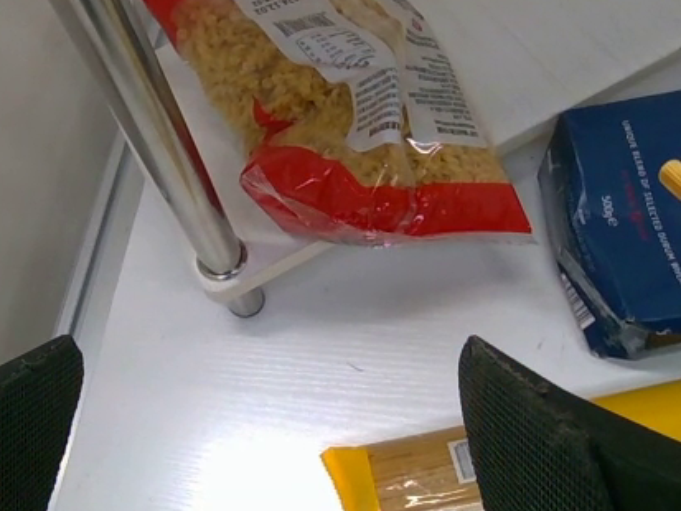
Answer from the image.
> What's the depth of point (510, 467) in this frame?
Depth: 11.2 centimetres.
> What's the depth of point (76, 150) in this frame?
Depth: 50.7 centimetres.
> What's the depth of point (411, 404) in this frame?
Depth: 40.0 centimetres.
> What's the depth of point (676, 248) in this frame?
Depth: 36.4 centimetres.
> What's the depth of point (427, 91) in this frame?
Depth: 36.4 centimetres.
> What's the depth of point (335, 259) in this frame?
Depth: 44.8 centimetres.
